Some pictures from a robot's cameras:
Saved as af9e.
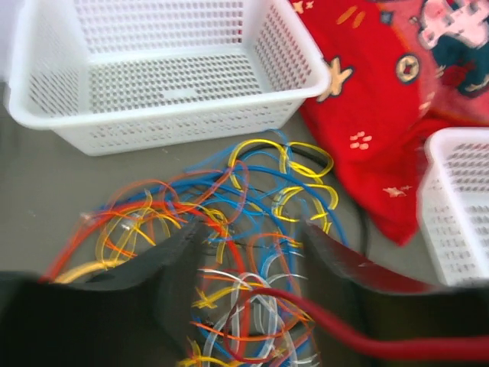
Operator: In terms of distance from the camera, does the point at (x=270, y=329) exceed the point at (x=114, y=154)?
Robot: Nope.
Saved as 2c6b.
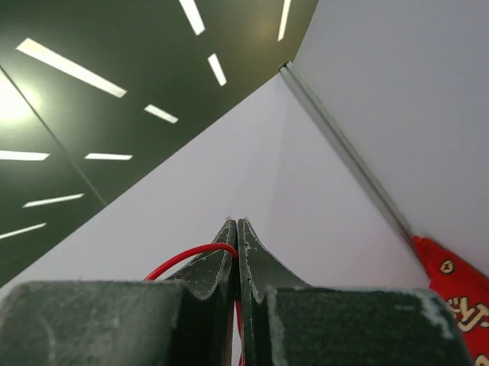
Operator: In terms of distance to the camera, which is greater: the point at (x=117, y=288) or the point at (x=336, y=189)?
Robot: The point at (x=336, y=189).
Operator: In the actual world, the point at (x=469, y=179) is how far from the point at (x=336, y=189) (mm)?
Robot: 341 millimetres.
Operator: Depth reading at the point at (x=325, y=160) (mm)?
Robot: 763 millimetres.
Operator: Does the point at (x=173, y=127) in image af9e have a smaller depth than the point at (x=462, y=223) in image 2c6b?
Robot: Yep.
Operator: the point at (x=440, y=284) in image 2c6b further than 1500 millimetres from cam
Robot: Nope.
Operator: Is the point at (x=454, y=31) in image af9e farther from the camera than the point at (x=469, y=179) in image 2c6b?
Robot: Nope.
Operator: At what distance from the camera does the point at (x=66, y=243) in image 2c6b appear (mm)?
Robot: 812 millimetres.
